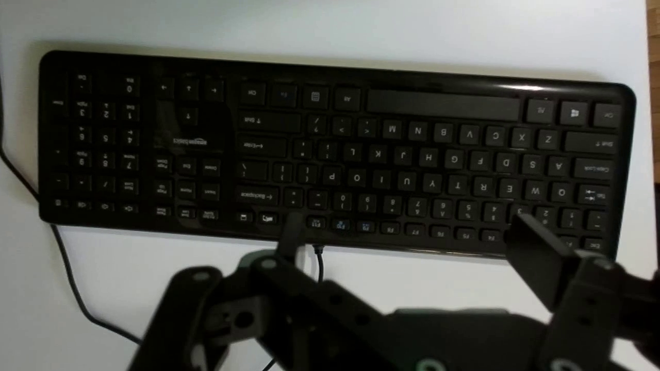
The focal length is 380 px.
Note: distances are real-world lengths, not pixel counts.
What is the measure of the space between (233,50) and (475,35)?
18.4 centimetres

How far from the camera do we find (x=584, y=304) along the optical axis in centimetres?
9.0

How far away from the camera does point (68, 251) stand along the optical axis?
32.9 cm

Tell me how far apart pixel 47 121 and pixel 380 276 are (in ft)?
0.959

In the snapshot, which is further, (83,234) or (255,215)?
(83,234)

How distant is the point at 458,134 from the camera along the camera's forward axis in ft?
0.916

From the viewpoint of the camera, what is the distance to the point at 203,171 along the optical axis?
29.1cm

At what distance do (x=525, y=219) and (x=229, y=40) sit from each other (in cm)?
24.8

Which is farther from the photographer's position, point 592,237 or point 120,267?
point 120,267

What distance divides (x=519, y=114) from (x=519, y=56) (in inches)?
1.76

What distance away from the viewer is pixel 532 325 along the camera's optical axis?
0.093 m

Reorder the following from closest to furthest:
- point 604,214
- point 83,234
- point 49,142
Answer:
point 604,214
point 49,142
point 83,234

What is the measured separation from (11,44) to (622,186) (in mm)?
482

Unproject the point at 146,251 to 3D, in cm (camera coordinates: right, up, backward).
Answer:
(-15.9, -5.5, -32.4)

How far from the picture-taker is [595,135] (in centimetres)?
27.2

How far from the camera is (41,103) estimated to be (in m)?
0.295

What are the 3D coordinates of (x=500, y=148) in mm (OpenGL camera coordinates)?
(125, 28, -280)

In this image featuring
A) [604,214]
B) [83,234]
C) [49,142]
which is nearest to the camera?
[604,214]

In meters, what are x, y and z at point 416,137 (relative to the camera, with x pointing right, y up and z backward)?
(0.063, 0.037, -0.280)

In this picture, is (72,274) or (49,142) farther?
(72,274)

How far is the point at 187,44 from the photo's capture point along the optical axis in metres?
0.296

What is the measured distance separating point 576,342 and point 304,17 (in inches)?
10.81

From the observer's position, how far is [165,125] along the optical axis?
29.1 centimetres
